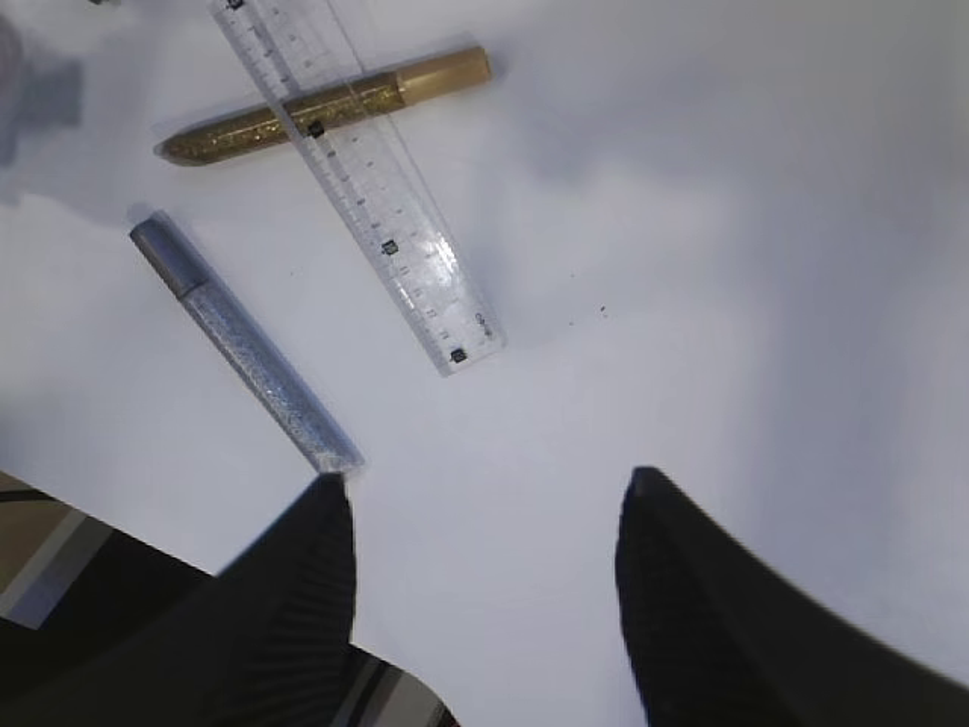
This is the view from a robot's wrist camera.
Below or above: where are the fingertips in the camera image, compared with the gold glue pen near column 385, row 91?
below
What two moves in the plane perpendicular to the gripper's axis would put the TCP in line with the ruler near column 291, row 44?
left 6.5 cm, then up 5.7 cm
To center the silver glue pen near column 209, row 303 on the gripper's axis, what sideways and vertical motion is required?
left 10.4 cm, then down 3.8 cm
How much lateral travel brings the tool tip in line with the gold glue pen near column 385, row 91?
left 3.1 cm
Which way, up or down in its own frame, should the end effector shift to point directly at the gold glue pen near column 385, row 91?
up
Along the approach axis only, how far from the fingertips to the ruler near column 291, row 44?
19.6 cm
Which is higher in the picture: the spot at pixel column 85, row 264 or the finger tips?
the spot at pixel column 85, row 264
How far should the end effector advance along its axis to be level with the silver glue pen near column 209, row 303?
17.8 cm
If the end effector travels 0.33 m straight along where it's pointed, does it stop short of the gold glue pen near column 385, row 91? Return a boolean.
false
